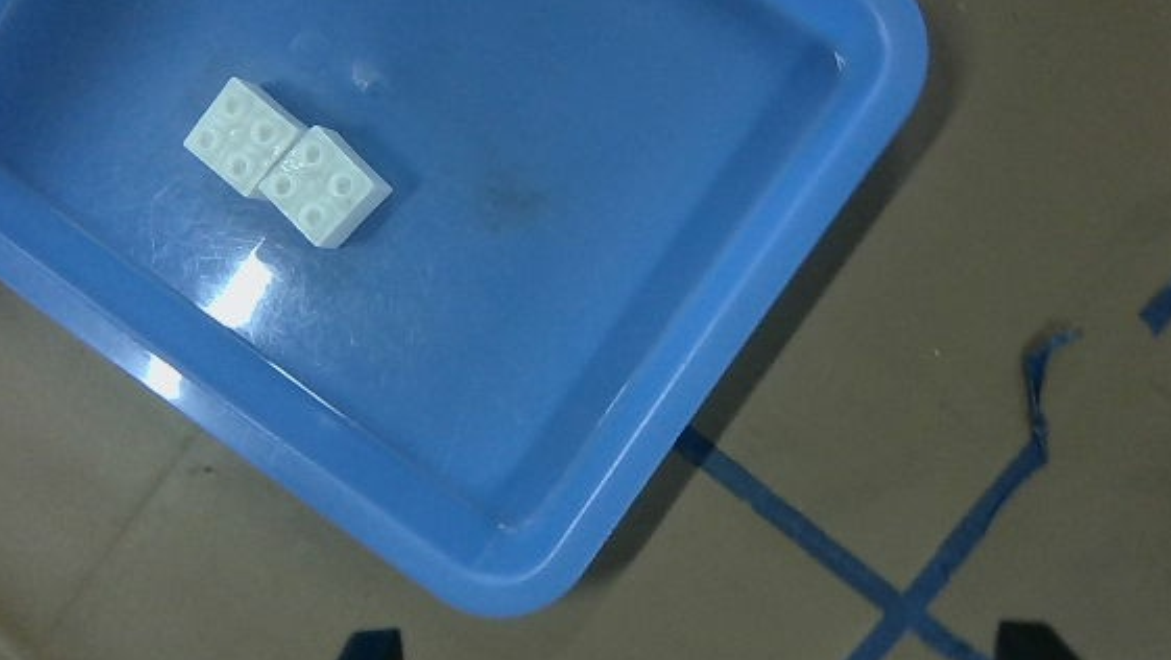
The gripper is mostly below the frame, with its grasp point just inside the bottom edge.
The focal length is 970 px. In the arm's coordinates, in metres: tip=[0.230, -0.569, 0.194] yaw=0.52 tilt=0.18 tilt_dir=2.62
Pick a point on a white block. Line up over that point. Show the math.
White block: pixel (322, 186)
Going straight down, the gripper lands at: (707, 475)
Gap right in the picture ≈ -0.136 m
Gap up in the picture ≈ 0.109 m
Picture right, in the arm's axes = (cos(yaw), sin(yaw)) = (cos(0.52), sin(0.52)) = (0.868, 0.497)
Picture up, in the arm's axes = (-sin(yaw), cos(yaw)) = (-0.497, 0.868)
Move = gap right × picture right + gap up × picture up = -0.136 × (0.868, 0.497) + 0.109 × (-0.497, 0.868) = (-0.172, 0.027) m
Target = tip + move = (0.230, -0.569) + (-0.172, 0.027) = (0.058, -0.542) m
Length of the move = √((-0.172)² + 0.027²) = 0.174 m
Lined up before the move (within 0.02 m)? 0.174 ≥ 0.02, so no
